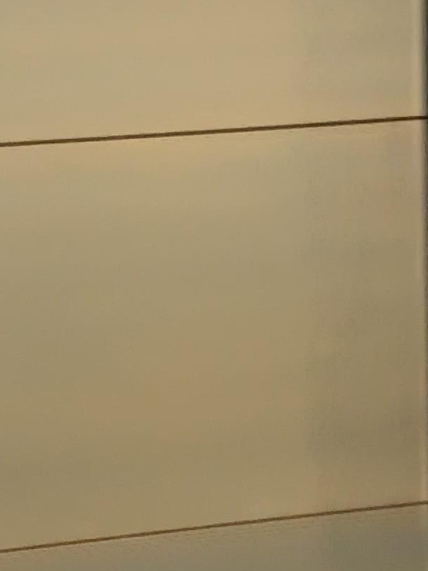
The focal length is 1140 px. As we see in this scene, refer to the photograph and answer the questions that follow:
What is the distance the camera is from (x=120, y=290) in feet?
4.61

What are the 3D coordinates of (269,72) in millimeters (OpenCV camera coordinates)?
(67, -260, 1403)

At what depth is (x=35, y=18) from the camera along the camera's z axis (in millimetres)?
1335

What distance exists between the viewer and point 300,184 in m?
1.43

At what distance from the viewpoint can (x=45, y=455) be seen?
4.64 feet

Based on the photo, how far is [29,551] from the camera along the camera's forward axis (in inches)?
56.2

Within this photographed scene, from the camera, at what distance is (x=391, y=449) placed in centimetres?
151

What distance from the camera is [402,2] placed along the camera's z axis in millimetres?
1423

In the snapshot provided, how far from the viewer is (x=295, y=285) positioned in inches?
57.0

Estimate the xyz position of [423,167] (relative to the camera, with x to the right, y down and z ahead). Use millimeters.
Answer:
(259, -146, 1436)

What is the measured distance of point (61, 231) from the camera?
1.38 m

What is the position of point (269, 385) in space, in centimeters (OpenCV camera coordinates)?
(7, 13, 146)
